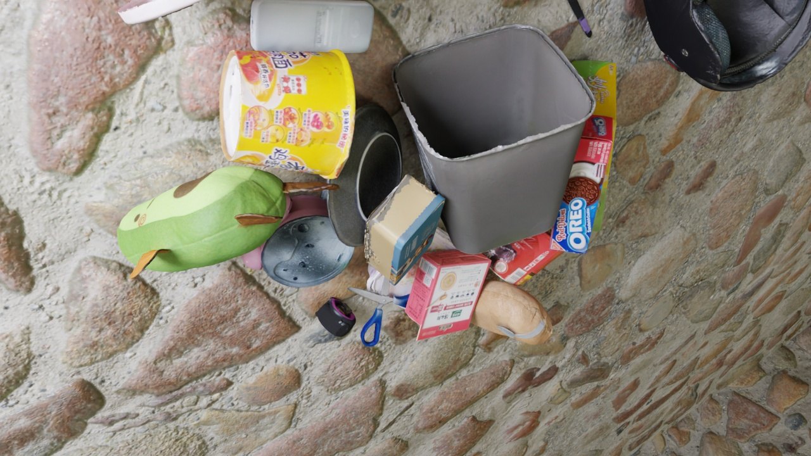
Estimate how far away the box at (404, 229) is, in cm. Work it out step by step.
Edges: (432, 191), (369, 265)
Actual size: about 12.1 cm
Apparent size = sqrt((432 - 369)^2 + (265 - 191)^2) = 97 px
Focal length: about 580 px
Depth = focal length * actual size / apparent size = 580 * 12.1 / 97 = 72.4 cm
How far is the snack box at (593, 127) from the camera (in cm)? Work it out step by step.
Edges: (594, 61), (594, 230)
Actual size: about 25.7 cm
Apparent size = 230 - 61 = 169 px
Depth = focal length * actual size / apparent size = 580 * 25.7 / 169 = 88.2 cm
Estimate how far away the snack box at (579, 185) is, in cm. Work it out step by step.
Edges: (609, 117), (567, 252)
Actual size: about 19.4 cm
Apparent size = sqrt((609 - 567)^2 + (252 - 117)^2) = 141 px
Depth = focal length * actual size / apparent size = 580 * 19.4 / 141 = 79.8 cm
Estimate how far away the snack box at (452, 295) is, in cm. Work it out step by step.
Edges: (455, 249), (429, 338)
Actual size: about 14.0 cm
Apparent size = sqrt((455 - 429)^2 + (338 - 249)^2) = 93 px
Depth = focal length * actual size / apparent size = 580 * 14.0 / 93 = 87.3 cm
